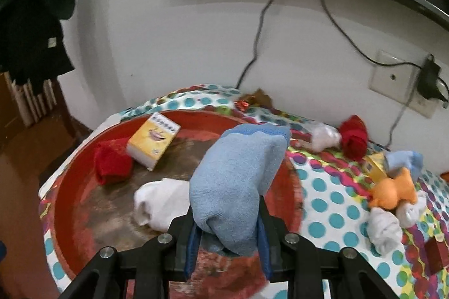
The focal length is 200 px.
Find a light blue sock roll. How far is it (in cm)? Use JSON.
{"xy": [236, 171], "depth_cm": 10.2}
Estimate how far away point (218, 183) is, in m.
0.10
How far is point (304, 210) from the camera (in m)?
0.24
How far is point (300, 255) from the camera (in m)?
0.07
